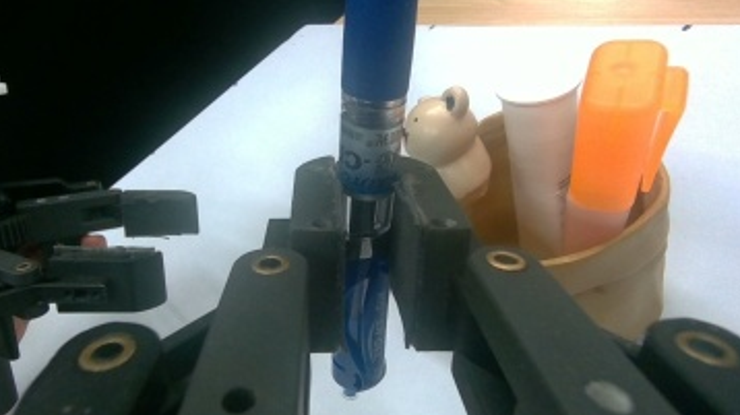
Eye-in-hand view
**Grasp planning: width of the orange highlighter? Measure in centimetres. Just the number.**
1.9

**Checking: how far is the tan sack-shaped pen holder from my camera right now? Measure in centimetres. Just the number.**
12.9

